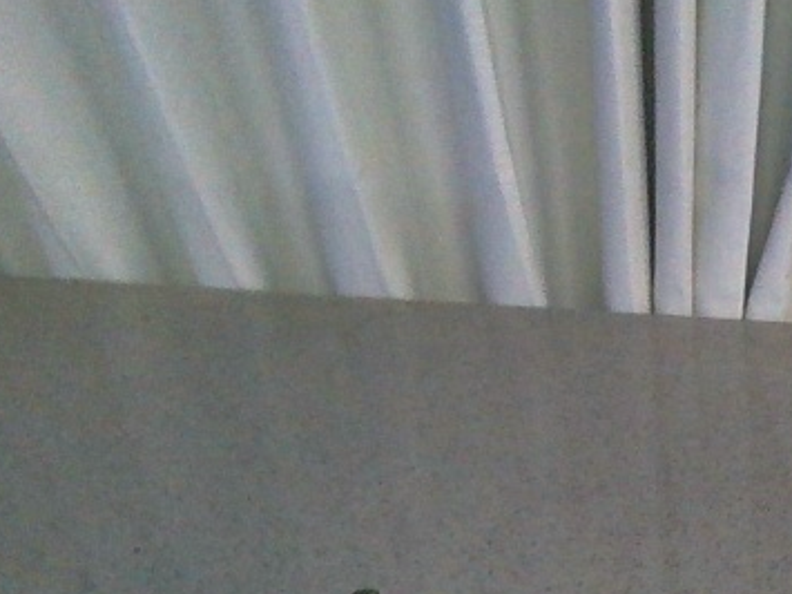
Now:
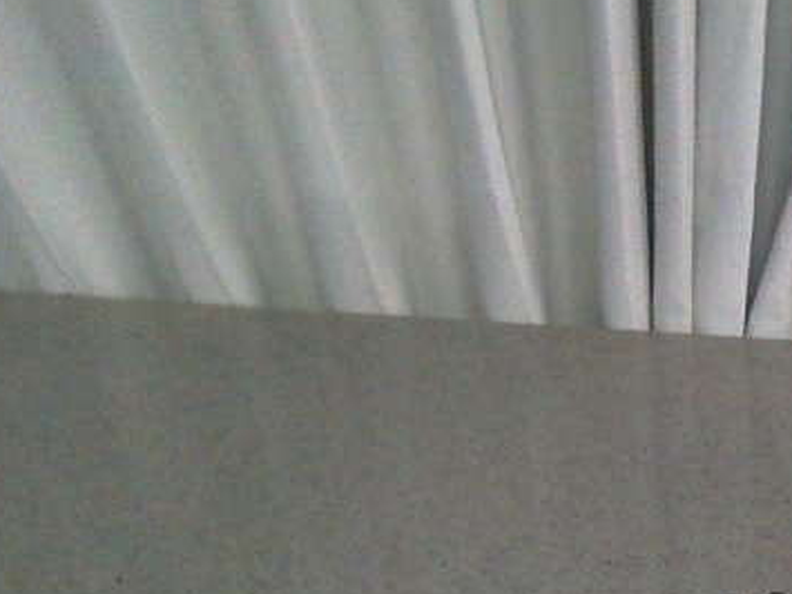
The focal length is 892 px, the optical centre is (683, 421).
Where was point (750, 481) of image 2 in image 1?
[749, 456]
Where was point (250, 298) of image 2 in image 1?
[257, 282]
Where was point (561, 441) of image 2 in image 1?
[564, 418]
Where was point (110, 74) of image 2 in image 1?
[120, 61]
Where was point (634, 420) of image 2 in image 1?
[636, 399]
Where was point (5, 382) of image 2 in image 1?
[17, 363]
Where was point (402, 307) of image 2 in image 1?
[407, 290]
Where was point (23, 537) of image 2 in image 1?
[40, 509]
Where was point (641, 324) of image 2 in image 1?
[642, 307]
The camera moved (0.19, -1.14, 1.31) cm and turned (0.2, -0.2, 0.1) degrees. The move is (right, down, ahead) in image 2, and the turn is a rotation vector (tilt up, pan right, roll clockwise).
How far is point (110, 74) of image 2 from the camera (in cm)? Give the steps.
Same point in image 1: (120, 61)
Lens distortion: too large to triangulate
Estimated depth: about 64.7 cm
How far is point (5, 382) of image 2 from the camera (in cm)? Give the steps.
Same point in image 1: (17, 363)
Lens distortion: too large to triangulate
Estimated depth: about 63.8 cm
